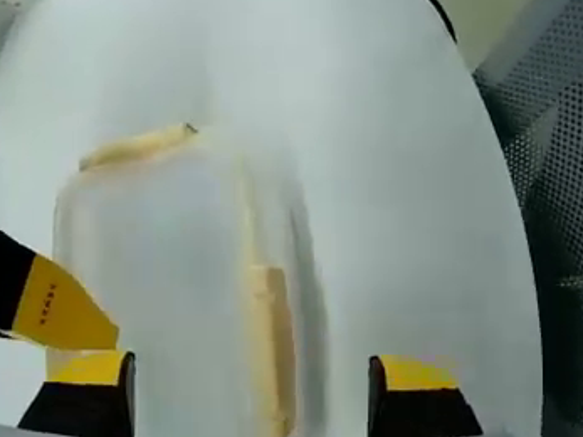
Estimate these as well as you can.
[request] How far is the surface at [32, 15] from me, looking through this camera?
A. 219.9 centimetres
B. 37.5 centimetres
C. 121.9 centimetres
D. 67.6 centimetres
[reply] B. 37.5 centimetres
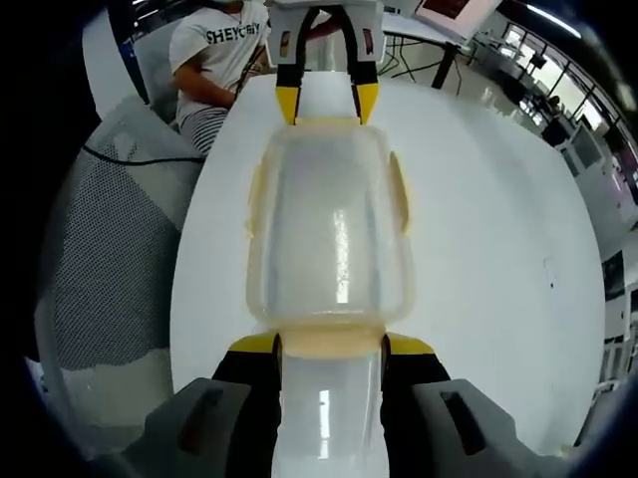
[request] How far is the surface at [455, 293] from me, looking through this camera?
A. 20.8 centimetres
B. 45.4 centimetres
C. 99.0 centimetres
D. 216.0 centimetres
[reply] A. 20.8 centimetres
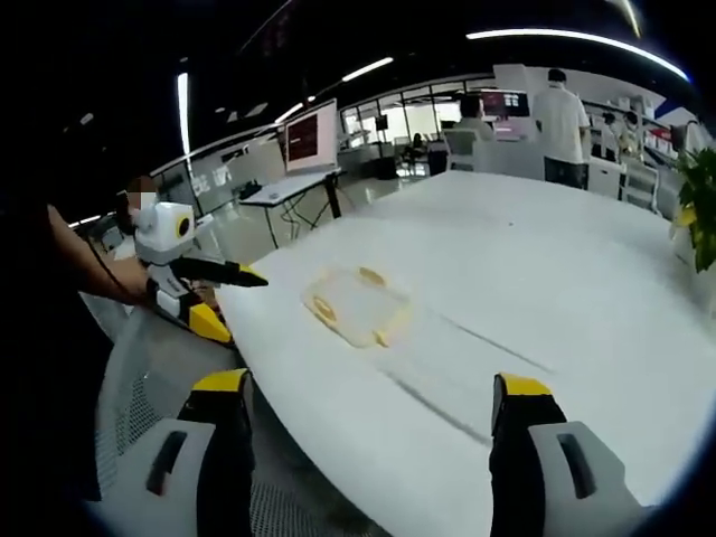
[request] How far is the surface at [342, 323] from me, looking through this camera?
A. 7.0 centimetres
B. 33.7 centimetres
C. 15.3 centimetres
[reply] B. 33.7 centimetres
